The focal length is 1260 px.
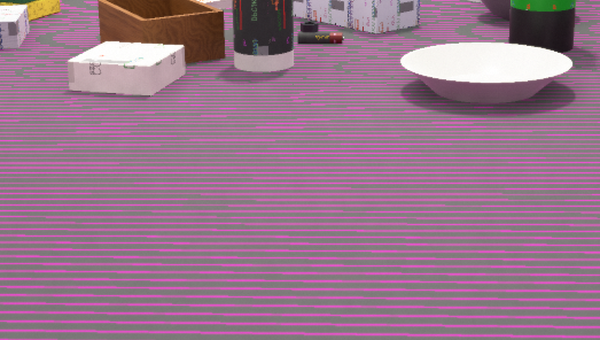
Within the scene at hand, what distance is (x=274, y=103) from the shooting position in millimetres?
1030

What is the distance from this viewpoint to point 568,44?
1.186 m

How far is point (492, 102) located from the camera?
1020mm

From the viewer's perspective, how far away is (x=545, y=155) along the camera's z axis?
2.919 ft

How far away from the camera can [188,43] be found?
1164mm

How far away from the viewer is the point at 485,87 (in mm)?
997

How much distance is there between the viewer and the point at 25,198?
820 millimetres
